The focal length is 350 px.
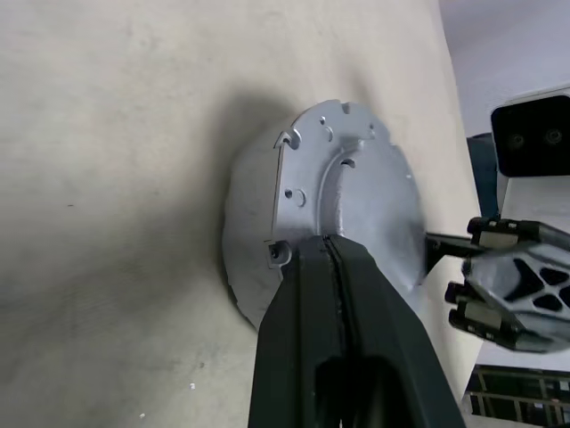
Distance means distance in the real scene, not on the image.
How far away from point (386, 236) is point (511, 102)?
10.2cm

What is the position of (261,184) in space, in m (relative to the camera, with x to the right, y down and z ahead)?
(-0.007, -0.009, 0.104)

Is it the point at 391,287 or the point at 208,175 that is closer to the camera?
the point at 391,287

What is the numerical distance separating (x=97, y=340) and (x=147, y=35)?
0.307ft

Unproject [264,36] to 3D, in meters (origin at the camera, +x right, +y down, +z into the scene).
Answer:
(-0.010, -0.085, 0.166)

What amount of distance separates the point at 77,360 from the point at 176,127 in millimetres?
73

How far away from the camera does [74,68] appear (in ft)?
0.304

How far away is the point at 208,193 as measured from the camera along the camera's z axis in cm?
12.3

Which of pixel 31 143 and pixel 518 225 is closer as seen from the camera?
pixel 31 143

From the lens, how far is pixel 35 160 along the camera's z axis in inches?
3.25

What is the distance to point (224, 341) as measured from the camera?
0.117m

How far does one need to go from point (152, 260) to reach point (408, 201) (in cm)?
11.1

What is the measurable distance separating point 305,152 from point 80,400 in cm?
8.9

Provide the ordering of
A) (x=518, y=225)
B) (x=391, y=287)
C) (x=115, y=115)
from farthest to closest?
(x=518, y=225) → (x=115, y=115) → (x=391, y=287)

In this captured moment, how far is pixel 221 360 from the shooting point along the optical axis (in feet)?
0.377

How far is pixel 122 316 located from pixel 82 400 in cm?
2.1

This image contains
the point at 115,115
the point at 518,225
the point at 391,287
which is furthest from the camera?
the point at 518,225

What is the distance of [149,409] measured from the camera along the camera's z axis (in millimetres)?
95

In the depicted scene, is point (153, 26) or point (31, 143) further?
point (153, 26)

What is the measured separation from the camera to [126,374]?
0.092 metres

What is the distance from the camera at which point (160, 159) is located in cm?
11.0

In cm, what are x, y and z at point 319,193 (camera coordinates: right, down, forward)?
(1.1, -0.7, 11.1)

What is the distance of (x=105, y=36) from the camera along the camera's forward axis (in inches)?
3.98
